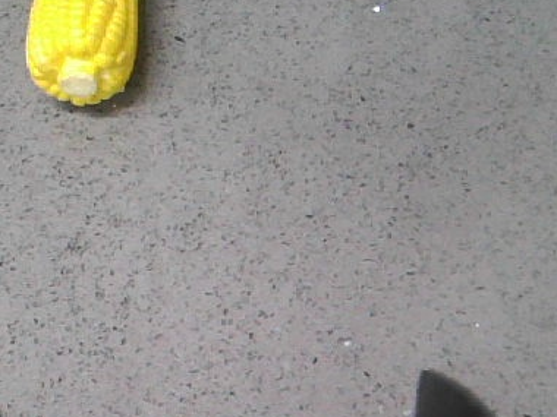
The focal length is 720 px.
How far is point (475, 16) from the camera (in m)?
0.383
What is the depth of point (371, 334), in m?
0.290
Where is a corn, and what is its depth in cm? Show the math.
Location: (84, 10)
Opposite edges: (31, 10), (136, 15)
Apparent span = √((136 - 31)² + (15 - 10)²) = 105 px
Real span ≈ 4.8 cm
Depth = focal length · real span / apparent span = 720 · 4.8 / 105 = 32.9 cm
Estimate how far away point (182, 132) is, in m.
0.344
